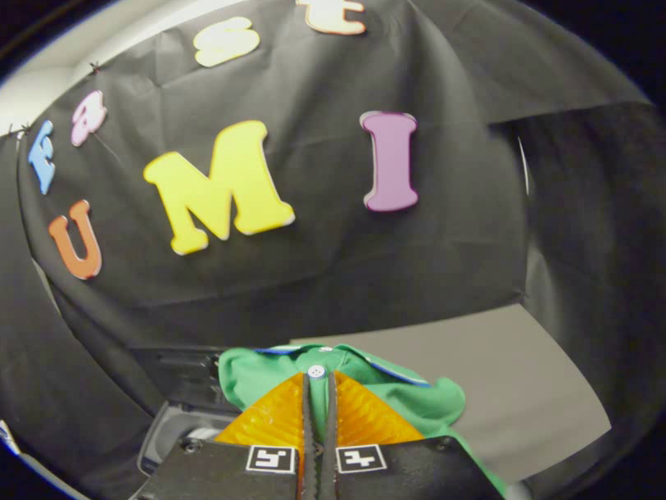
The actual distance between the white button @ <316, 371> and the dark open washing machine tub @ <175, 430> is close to 62.6 centimeters.
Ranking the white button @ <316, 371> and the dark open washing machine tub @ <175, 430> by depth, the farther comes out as the dark open washing machine tub.
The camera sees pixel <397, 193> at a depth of 63.4 centimeters.
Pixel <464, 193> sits 60.2 centimeters from the camera.
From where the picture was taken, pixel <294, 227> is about 64.8 centimeters away.
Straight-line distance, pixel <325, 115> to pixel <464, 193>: 40.6 centimeters.
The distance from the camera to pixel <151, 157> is 55.3 centimeters.
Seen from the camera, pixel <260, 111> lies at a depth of 53.7 centimeters.
